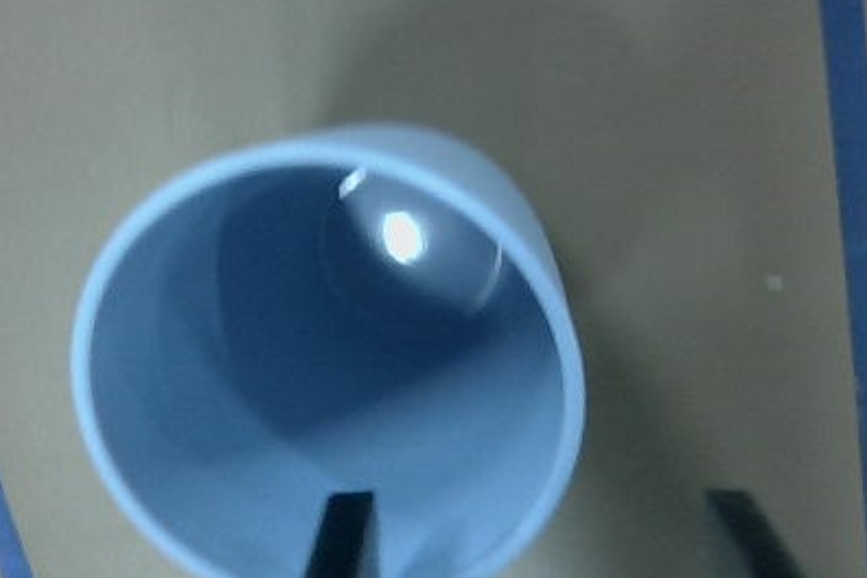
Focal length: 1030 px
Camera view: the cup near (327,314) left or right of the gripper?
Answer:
Left
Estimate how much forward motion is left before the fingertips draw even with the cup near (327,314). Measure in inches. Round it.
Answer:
About 4 in
